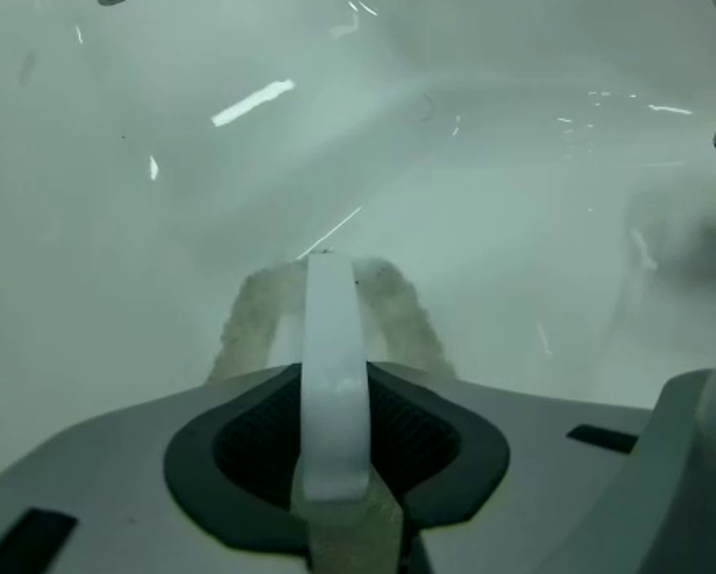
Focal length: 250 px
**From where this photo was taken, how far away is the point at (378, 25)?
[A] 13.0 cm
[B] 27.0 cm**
B

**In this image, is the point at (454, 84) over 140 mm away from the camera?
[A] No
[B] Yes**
B

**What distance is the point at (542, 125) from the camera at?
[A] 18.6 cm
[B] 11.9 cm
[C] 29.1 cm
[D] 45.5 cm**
C

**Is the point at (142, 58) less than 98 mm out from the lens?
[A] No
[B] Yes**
A

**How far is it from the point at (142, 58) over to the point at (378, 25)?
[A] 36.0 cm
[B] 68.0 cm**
A

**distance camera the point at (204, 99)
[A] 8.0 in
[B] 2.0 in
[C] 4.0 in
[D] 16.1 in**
A

